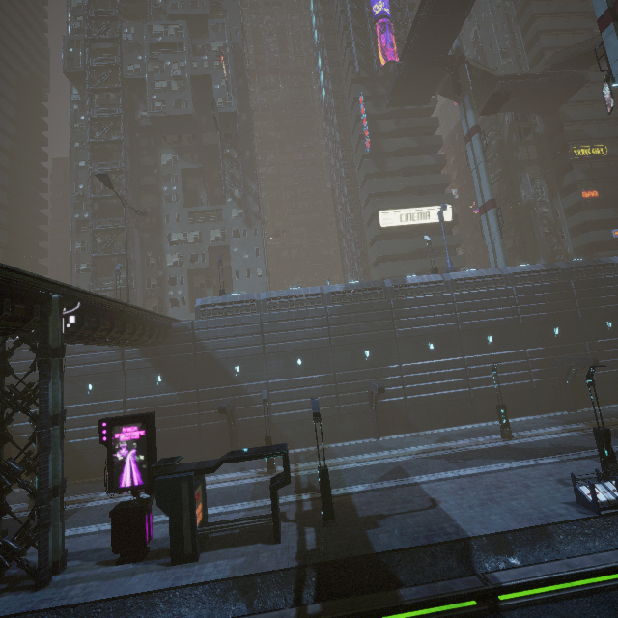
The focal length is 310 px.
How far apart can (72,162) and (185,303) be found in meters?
26.1

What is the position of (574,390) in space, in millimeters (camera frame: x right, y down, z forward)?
(24555, 7559, 28625)

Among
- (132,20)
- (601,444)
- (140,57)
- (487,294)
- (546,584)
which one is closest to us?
(546,584)

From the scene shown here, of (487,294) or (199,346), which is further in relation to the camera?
(487,294)

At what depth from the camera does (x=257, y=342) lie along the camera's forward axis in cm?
2736

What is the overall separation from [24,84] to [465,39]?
76.5 metres

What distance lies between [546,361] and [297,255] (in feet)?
161

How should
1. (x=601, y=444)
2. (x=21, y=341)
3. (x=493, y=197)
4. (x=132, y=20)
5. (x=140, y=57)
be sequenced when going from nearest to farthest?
(x=21, y=341) < (x=601, y=444) < (x=493, y=197) < (x=140, y=57) < (x=132, y=20)

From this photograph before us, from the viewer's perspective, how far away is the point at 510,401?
28.1 meters

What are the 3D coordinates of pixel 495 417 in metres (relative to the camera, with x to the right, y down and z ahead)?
(16.84, 9.79, 27.84)

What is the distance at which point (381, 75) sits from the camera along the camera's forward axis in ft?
149

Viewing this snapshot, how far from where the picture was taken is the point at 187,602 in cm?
1124

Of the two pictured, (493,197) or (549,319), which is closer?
(549,319)

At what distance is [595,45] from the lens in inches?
1292

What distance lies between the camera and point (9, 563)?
12289 mm

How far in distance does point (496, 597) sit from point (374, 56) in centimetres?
5571

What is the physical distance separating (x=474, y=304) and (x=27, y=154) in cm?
7043

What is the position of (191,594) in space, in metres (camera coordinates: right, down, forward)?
(-4.32, 10.51, 11.38)

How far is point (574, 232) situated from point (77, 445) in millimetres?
63892

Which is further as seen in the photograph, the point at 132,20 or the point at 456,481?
the point at 132,20

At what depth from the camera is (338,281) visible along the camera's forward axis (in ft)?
232

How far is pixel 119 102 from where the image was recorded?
4384cm

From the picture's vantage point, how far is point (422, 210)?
41.9m
